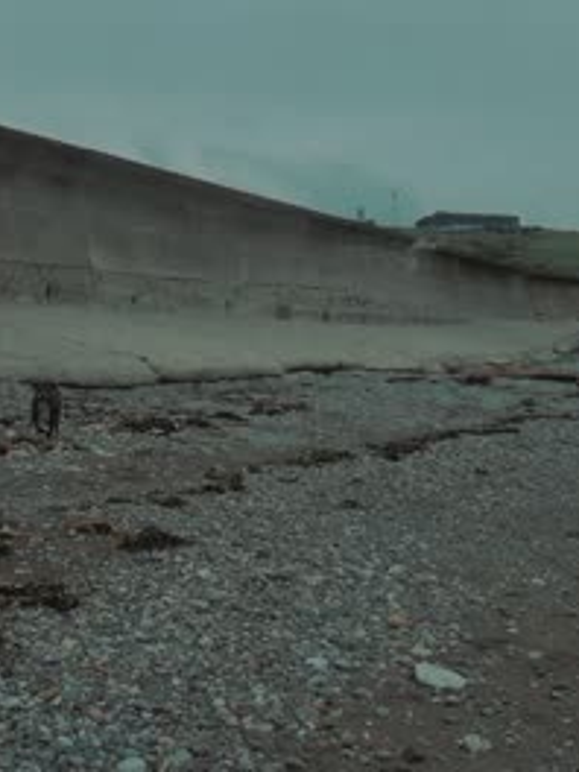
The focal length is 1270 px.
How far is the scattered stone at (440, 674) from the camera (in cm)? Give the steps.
Endpoints: (413, 668), (466, 686)
Real size ≈ 19.9 cm
Size in the image = √((466 − 413)² + (686 − 668)²) = 56 px
Distance = focal length × real size / size in the image = 1270 × 19.9 / 56 = 451.3 cm
